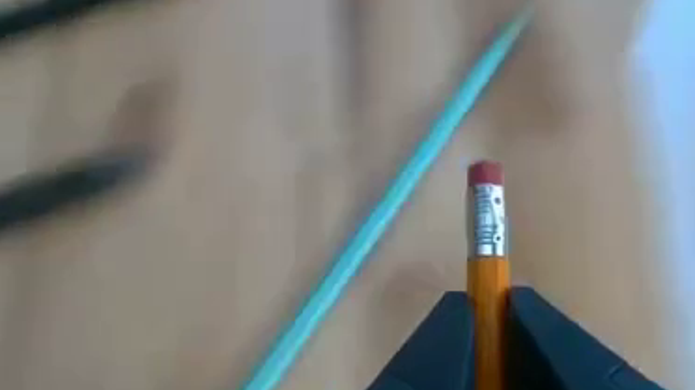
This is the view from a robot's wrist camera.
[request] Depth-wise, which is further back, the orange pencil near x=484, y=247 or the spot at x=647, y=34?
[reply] The spot at x=647, y=34.
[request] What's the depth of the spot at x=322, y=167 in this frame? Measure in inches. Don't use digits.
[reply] Eight inches.
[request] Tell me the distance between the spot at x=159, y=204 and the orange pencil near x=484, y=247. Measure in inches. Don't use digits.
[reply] Five inches.
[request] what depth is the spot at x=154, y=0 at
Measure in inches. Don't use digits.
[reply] Ten inches.
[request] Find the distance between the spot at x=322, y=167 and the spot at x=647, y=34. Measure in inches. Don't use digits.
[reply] Six inches.
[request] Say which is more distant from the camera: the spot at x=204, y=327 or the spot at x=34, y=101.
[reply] The spot at x=34, y=101.
